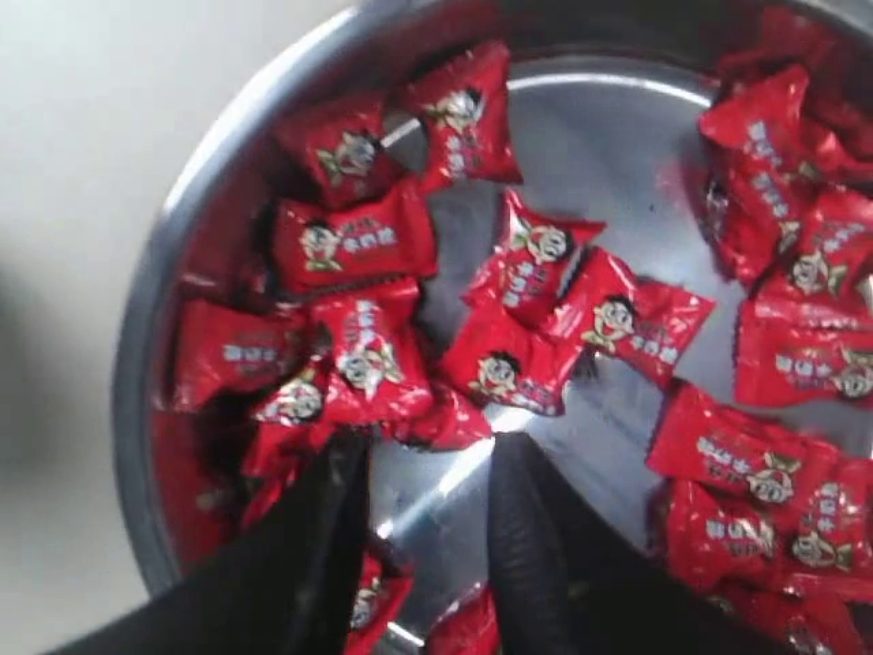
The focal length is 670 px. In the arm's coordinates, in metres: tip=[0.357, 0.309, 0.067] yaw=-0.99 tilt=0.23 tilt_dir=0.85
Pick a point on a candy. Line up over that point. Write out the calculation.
Candy: pixel (459, 101)
Going straight down, the gripper lands at: (443, 380)
Gap right in the picture ≈ 0.003 m
Gap up in the picture ≈ 0.075 m
Picture right, in the arm's axes = (cos(yaw), sin(yaw)) = (cos(-0.99), sin(-0.99)) = (0.549, -0.836)
Picture up, in the arm's axes = (-sin(yaw), cos(yaw)) = (0.836, 0.549)
Move = gap right × picture right + gap up × picture up = 0.003 × (0.549, -0.836) + 0.075 × (0.836, 0.549) = (0.064, 0.039) m
New position = tip + move = (0.357, 0.309) + (0.064, 0.039) = (0.421, 0.348) m
Distance to move = √(0.064² + 0.039²) = 0.075 m
Already lined up (within 0.02 m)? 0.075 ≥ 0.02, so no
